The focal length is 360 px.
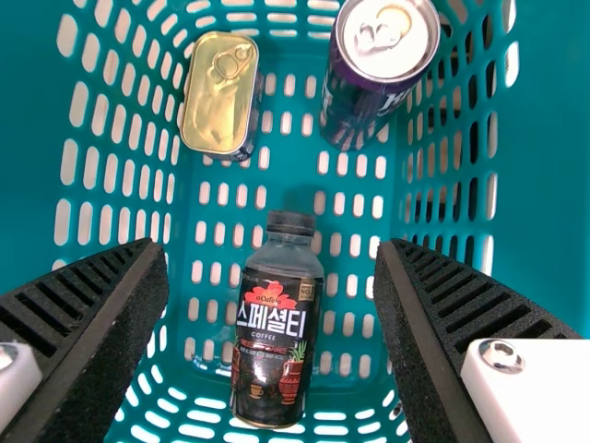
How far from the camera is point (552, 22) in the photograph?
0.507 ft

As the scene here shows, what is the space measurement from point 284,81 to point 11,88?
0.230 meters

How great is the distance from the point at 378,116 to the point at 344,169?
107mm

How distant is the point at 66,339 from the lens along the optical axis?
2.93 inches

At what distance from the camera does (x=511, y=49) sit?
18.1cm

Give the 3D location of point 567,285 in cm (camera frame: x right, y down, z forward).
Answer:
(10.5, 2.7, 13.8)

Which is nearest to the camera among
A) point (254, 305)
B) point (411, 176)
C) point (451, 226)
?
point (451, 226)

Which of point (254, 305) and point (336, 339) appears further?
point (336, 339)

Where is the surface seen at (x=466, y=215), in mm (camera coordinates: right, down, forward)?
(102, 0, 212)

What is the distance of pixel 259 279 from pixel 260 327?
1.39 inches

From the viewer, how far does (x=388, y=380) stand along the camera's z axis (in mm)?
310

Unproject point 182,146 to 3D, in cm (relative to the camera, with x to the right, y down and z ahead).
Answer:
(-10.1, -6.3, 32.4)

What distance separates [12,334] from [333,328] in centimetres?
28.9

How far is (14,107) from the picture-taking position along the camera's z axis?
0.167m

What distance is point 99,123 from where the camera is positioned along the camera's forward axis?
0.224 m

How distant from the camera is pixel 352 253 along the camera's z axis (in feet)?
1.108

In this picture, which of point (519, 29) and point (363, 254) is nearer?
point (519, 29)

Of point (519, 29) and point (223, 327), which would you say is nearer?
point (519, 29)

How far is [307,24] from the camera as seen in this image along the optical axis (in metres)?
0.307

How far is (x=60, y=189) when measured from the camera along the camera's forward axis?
198 millimetres

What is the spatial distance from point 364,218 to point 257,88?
15.2 cm

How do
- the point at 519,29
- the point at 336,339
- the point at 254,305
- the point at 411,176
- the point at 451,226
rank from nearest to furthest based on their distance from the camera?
the point at 519,29, the point at 451,226, the point at 254,305, the point at 411,176, the point at 336,339

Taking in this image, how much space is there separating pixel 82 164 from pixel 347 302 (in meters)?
0.241
